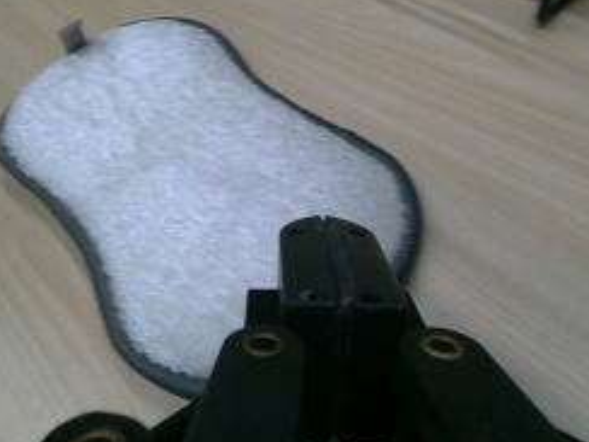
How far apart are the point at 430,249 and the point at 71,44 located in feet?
0.584

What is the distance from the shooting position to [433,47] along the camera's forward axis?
0.205m

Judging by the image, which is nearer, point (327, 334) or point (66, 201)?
point (327, 334)

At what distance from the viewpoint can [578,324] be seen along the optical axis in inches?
5.65

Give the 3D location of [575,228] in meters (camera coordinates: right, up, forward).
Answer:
(0.083, -0.002, 0.158)

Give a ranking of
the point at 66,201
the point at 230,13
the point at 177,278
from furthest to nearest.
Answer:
1. the point at 230,13
2. the point at 66,201
3. the point at 177,278

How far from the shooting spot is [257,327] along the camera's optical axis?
73 millimetres

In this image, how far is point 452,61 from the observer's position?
0.200 metres

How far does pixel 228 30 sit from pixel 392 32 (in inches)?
2.78

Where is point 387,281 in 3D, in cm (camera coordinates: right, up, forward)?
(1.4, -0.9, 8.1)

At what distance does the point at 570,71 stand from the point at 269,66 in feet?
0.364

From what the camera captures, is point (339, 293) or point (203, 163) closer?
point (339, 293)

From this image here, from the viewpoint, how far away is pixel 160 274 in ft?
0.526

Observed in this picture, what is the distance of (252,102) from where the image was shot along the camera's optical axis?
19.8 centimetres

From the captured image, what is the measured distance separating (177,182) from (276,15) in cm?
9.5

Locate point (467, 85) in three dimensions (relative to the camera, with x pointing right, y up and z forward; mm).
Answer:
(62, 49, 192)

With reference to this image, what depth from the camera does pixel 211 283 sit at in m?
0.157

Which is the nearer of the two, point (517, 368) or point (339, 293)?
point (339, 293)

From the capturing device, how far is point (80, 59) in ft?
0.724

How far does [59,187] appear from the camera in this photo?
185 mm

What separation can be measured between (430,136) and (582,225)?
0.180 ft

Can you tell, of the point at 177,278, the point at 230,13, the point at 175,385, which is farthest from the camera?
the point at 230,13

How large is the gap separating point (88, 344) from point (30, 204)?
2.60 inches
